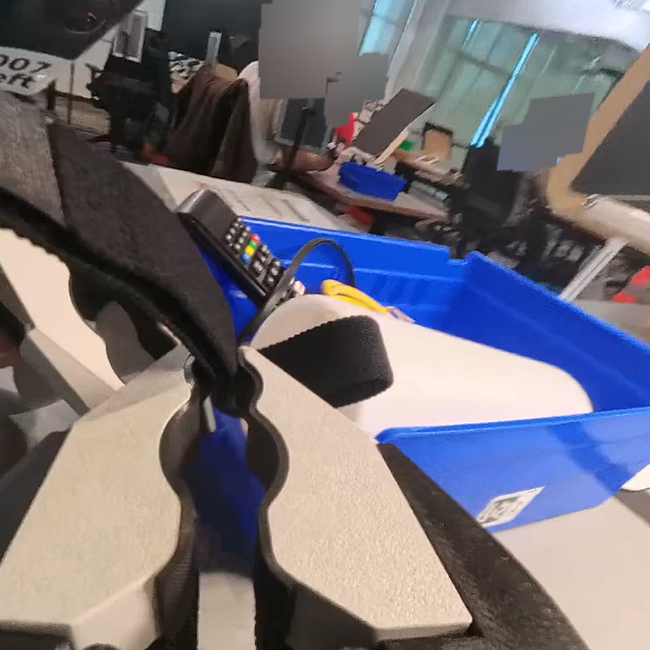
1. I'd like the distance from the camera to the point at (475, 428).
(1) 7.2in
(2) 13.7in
1
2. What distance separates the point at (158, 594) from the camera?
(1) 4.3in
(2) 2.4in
2
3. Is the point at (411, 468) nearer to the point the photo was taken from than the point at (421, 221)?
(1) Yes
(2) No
1
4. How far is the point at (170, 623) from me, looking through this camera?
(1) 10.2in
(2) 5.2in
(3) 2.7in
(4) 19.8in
3
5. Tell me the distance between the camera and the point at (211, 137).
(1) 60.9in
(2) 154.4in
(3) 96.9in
3
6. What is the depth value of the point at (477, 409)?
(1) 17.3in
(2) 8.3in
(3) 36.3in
2
